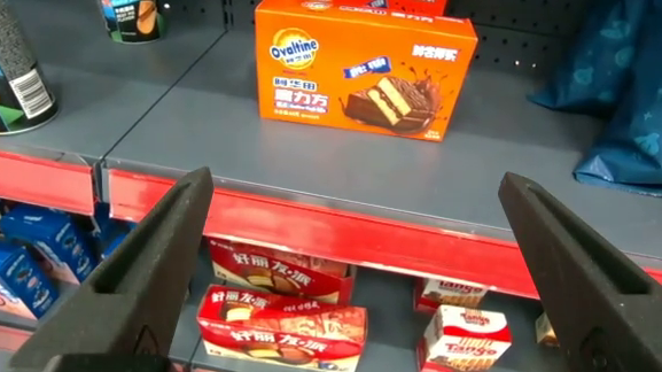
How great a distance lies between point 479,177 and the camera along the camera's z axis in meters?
0.326

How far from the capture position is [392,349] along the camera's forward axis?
0.628 metres

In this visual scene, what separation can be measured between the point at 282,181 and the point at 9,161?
0.223 m

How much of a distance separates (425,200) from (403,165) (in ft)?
0.140

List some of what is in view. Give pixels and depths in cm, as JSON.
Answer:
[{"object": "orange cake box", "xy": [363, 66], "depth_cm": 31.3}]

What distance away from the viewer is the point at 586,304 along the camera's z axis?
81mm

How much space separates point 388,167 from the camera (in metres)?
0.324

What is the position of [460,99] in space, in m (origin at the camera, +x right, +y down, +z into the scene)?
(0.147, -0.098, 0.426)

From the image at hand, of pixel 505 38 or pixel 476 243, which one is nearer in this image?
pixel 476 243

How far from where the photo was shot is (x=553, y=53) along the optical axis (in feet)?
1.580

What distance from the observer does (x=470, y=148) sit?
0.357 meters

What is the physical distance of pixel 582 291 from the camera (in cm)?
8.3

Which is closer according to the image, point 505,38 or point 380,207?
point 380,207

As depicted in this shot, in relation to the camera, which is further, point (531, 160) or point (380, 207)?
point (531, 160)

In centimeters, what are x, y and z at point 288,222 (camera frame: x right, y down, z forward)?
(-3.3, 2.8, 29.2)

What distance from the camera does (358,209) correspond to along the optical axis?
288 mm

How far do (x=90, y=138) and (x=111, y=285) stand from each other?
0.962 feet

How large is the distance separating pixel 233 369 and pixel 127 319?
1.933ft
